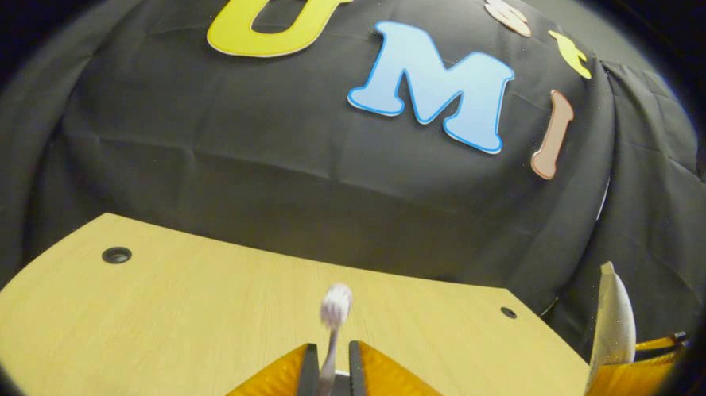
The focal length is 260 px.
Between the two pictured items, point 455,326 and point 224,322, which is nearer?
point 224,322

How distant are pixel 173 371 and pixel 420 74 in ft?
2.21

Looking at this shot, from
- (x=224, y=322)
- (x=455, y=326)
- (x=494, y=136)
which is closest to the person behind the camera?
(x=224, y=322)

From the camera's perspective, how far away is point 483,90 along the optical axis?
485 millimetres

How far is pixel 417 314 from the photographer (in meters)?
0.43

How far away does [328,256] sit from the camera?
1.756 ft

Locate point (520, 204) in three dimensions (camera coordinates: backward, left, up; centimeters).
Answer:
(-55.8, -43.3, 0.2)

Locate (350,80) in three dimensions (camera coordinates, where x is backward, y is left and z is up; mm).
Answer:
(-452, 0, 264)

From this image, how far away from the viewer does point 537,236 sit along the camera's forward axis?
57.8cm

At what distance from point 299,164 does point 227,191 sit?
157mm

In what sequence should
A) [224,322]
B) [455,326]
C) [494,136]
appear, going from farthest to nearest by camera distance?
1. [494,136]
2. [455,326]
3. [224,322]

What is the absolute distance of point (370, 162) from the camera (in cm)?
50.1

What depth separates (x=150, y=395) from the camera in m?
0.11

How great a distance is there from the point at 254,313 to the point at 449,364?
319mm

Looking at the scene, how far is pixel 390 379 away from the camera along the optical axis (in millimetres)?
82

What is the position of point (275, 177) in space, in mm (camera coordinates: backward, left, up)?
(-477, 148, 49)

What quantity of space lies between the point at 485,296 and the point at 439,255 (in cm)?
20.4

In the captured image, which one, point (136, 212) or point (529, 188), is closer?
point (136, 212)

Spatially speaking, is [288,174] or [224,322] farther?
[288,174]

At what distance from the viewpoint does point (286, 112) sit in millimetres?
451

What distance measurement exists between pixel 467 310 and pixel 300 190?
473mm

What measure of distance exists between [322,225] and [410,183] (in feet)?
0.69

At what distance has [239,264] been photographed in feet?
1.37
